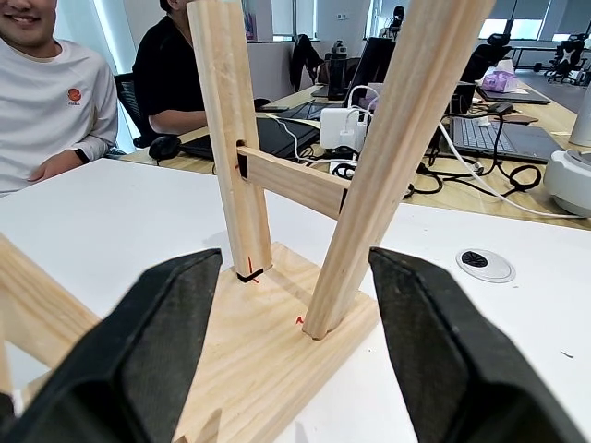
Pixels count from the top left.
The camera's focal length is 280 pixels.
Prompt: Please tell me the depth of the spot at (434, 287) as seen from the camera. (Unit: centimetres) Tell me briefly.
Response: Relative to the camera, the spot at (434, 287) sits at a depth of 6.5 centimetres.

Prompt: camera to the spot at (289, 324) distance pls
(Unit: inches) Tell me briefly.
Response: The spot at (289, 324) sits 8.8 inches from the camera.

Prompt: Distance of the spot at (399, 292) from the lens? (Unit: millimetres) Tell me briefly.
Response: The spot at (399, 292) has a depth from the camera of 77 millimetres.

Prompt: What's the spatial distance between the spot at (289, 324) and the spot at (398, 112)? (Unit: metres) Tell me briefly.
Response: Measured point to point, the spot at (289, 324) and the spot at (398, 112) are 0.169 metres apart.

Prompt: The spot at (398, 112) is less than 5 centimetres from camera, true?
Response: no

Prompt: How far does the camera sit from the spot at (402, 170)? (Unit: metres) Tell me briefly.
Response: The spot at (402, 170) is at a depth of 0.132 metres.

